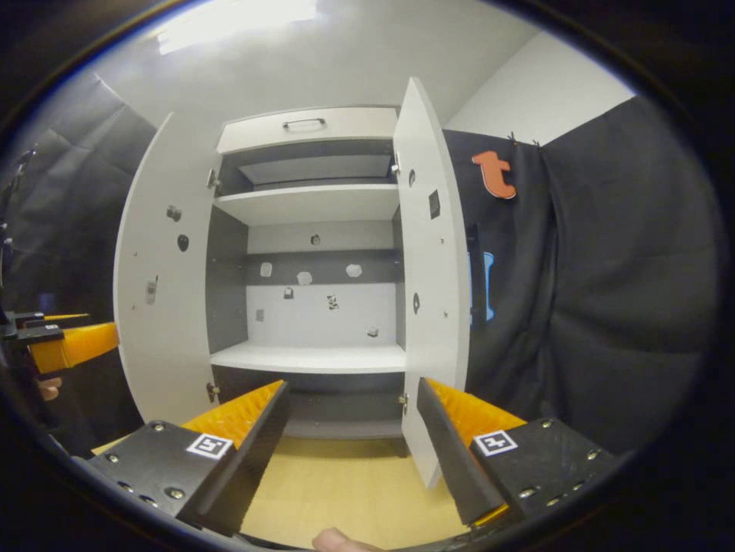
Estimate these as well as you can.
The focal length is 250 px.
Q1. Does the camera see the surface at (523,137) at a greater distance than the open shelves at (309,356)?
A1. yep

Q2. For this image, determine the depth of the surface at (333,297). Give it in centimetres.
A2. It's 81 centimetres away.

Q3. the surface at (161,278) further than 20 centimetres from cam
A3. yep

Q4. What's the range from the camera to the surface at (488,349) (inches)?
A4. Looks like 33 inches.

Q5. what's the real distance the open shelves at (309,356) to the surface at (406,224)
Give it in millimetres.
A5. About 453 millimetres, straight-line.

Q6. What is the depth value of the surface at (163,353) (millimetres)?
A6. Somewhere near 315 millimetres.

